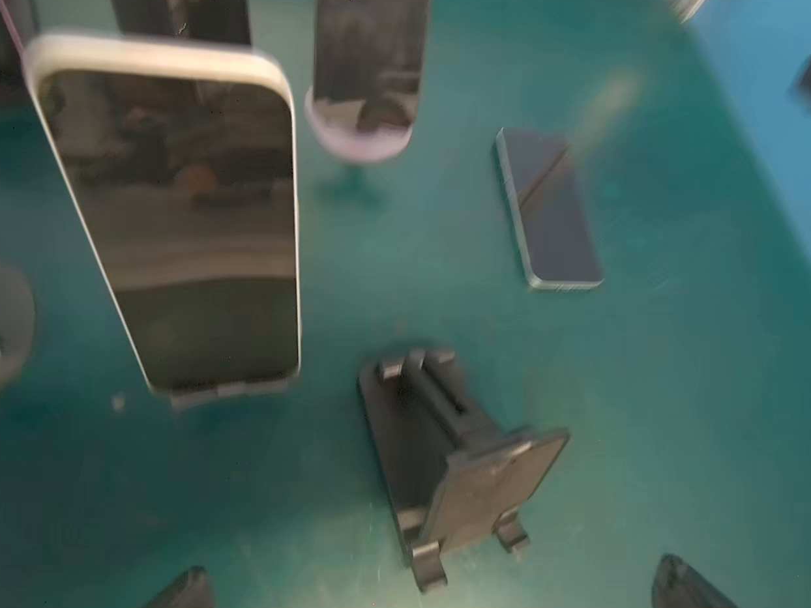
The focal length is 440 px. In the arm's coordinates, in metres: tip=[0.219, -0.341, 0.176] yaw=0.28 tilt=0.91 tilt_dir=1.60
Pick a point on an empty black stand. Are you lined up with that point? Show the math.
Empty black stand: pixel (448, 460)
Where the gripper would land, going straight down: (331, 556)
Offset right in the picture ≈ 0.036 m
Offset up in the picture ≈ 0.036 m
Picture right, in the arm's axes = (cos(yaw), sin(yaw)) = (cos(0.28), sin(0.28)) = (0.961, 0.276)
Picture up, in the arm's axes = (-sin(yaw), cos(yaw)) = (-0.276, 0.961)
Move = offset right × picture right + offset up × picture up = 0.036 × (0.961, 0.276) + 0.036 × (-0.276, 0.961) = (0.025, 0.045) m
New position = tip + move = (0.219, -0.341) + (0.025, 0.045) = (0.244, -0.296) m
Distance to move = √(0.025² + 0.045²) = 0.051 m
Lined up (within 0.02 m)? 0.051 ≥ 0.02, so no
